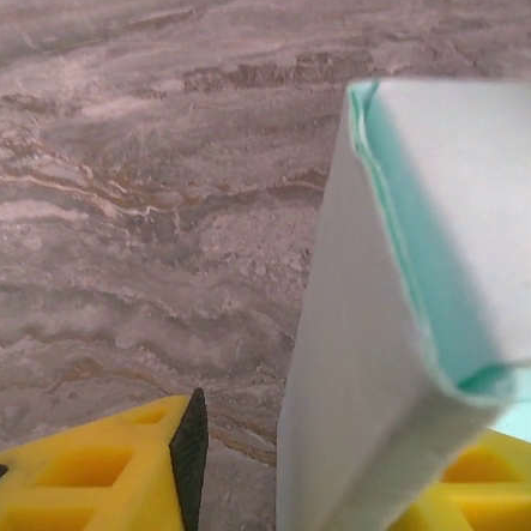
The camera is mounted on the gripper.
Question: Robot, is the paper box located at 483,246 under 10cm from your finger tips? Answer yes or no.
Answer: yes

